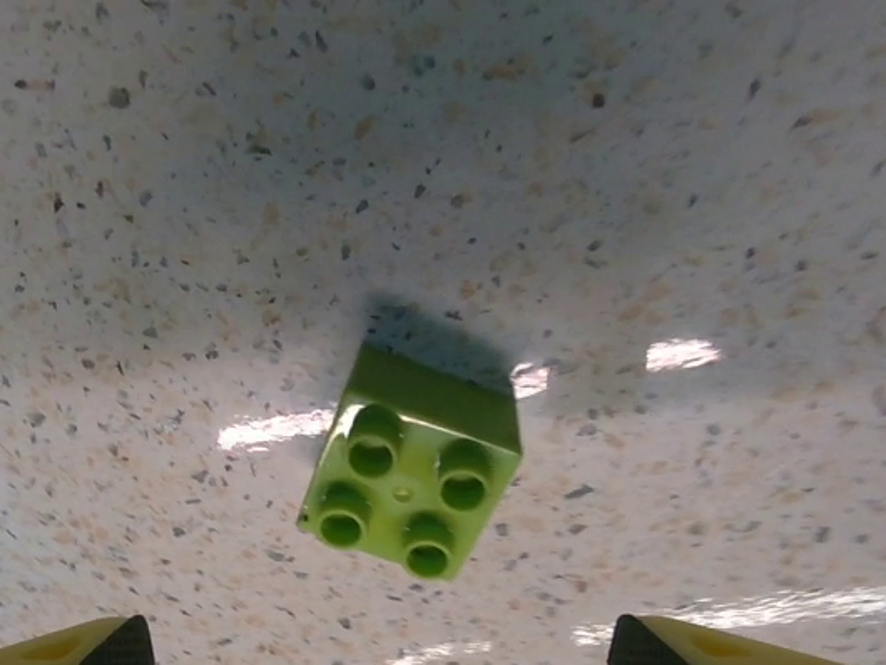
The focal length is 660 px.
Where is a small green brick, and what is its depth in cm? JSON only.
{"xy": [420, 460], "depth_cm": 11.0}
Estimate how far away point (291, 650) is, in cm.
16.4
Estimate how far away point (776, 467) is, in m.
0.123
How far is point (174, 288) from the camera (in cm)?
12.2
